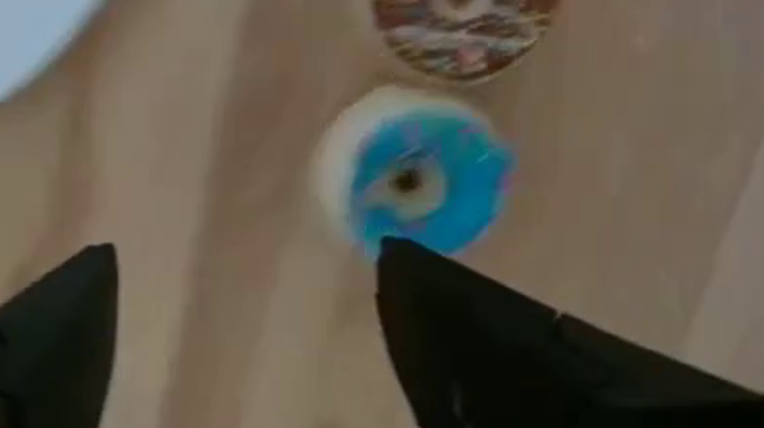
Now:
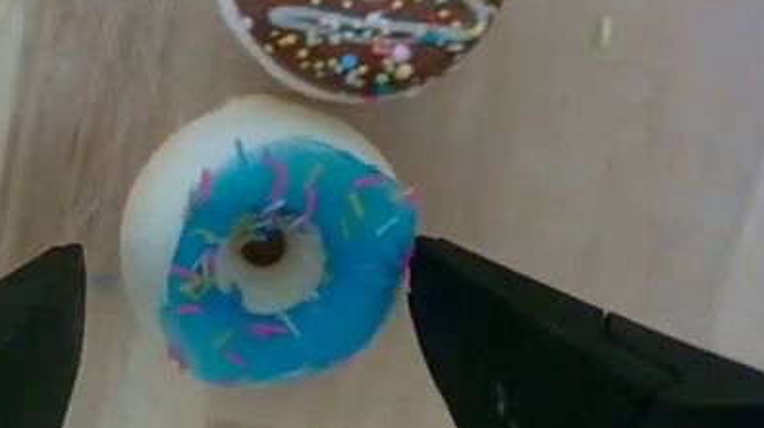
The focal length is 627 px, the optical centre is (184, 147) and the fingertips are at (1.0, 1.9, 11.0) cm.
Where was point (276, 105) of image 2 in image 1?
[403, 90]
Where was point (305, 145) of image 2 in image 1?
[425, 117]
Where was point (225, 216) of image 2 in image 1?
[379, 162]
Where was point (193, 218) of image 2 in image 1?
[359, 164]
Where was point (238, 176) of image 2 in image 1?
[384, 139]
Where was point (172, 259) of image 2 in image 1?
[349, 188]
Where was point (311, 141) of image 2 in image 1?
[429, 114]
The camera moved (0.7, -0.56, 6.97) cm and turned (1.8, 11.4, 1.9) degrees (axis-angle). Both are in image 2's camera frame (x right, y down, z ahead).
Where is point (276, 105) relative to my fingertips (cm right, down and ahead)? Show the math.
In image 1: (403, 90)
Lens distortion: small
Corrected for the turn = (403, 90) rotated by (-1.8, -11.4, -1.9) degrees = (269, 107)
Shift in x = 269 - 276 = -7 px, too small to triangulate
Depth ≈ 10.4 cm
Right of the camera = (x - centre x) · depth / focal length = (276 - 184) · 10.4 / 627 = 1.5 cm
Down from the camera = (y - centre y) · depth / focal length = (105 - 147) · 10.4 / 627 = -0.7 cm
Offset = (right, down, depth) - fingertips = (1.5, -0.7, 10.4) - (1.0, 1.9, 11.0) = (0.5, -2.6, -0.6) cm
Would closing now pinch that exact spot? no
